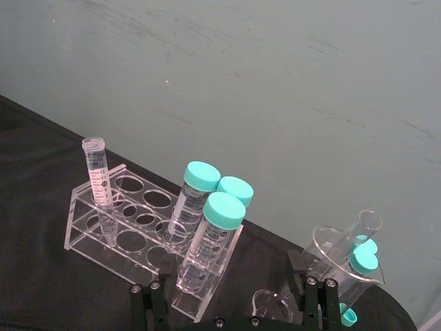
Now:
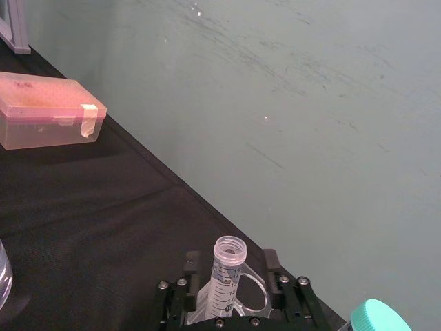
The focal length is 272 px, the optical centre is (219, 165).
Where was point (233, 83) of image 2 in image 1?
[130, 54]
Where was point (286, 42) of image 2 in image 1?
[168, 9]
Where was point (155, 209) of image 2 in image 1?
[65, 163]
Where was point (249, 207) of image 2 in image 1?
[171, 165]
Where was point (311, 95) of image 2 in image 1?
[199, 54]
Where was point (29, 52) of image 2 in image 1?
out of view
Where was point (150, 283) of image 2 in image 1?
[67, 209]
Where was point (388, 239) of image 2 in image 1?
[282, 162]
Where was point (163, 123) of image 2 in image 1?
[74, 104]
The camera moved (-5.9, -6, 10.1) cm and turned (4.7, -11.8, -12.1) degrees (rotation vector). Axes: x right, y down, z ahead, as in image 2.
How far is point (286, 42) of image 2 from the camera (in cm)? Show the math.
Same point in image 1: (168, 9)
Lens distortion: small
Corrected for the turn = (168, 9) rotated by (-4.7, 11.8, 12.1) degrees = (255, 37)
Parallax in x = 255 − 286 = -31 px
Pixels from centre = 255 − 219 = 36 px
Depth = (focal length × move right − pixels from centre × move ahead) / parallax = (272 × (-5.9) − 36 × 10.1) / (-31) = (-1604.8 − 363.6) / (-31) = -1968.4 / (-31) = 63.5 cm
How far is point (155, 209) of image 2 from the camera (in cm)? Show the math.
Same point in image 1: (65, 163)
Lens distortion: small
Corrected for the turn = (65, 163) rotated by (-4.7, 11.8, 12.1) degrees = (133, 161)
Parallax in y = 161 − 209 = -48 px
Pixels from centre = 161 − 165 = -4 px
Depth = (focal length × move down − pixels from centre × move ahead) / parallax = (272 × (-6) − (-4) × 10.1) / (-48) = (-1632 − (-40.4)) / (-48) = -1591.6 / (-48) = 33.2 cm
